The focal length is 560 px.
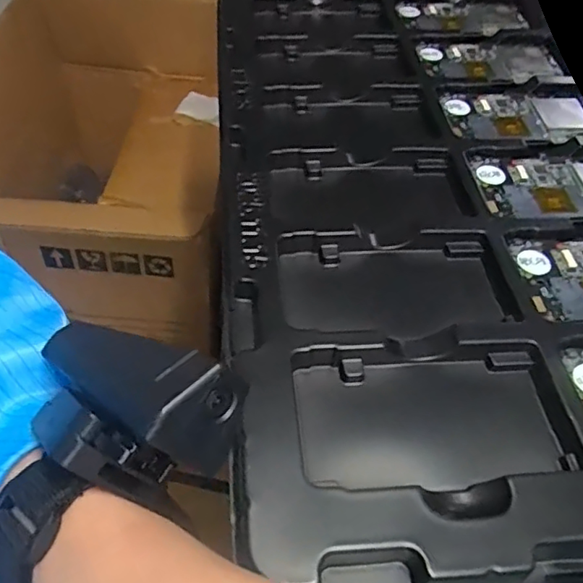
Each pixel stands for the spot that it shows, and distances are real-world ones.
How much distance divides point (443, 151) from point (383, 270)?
0.352 ft

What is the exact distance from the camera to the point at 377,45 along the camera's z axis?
0.52 metres

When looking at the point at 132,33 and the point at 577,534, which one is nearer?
the point at 577,534

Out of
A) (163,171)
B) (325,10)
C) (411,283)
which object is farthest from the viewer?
(163,171)

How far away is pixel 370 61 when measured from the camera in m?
0.52

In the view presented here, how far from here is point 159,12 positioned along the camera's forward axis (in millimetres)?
1128

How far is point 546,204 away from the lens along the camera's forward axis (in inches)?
15.03

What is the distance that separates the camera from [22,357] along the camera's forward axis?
20.2cm

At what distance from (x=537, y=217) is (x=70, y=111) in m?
0.90

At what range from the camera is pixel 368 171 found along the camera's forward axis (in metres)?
0.41

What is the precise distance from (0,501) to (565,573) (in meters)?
0.23

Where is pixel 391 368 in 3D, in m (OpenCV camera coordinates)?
(0.053, 0.041, 0.300)

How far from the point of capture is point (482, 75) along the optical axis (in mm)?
484

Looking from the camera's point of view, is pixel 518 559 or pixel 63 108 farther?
pixel 63 108

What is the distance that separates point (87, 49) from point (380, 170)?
3.267 feet

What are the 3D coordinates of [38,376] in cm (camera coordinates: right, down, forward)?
(-9.0, 3.0, 20.1)

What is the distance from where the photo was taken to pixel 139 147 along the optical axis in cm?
93.8

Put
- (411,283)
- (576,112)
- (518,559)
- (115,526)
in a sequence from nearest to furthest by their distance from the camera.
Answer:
(115,526)
(518,559)
(411,283)
(576,112)

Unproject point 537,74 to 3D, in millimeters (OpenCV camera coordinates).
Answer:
(215, -190, 493)

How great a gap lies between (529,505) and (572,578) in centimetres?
4.4

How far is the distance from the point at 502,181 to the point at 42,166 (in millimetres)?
852

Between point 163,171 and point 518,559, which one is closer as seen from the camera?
point 518,559

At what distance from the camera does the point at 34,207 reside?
80.1cm
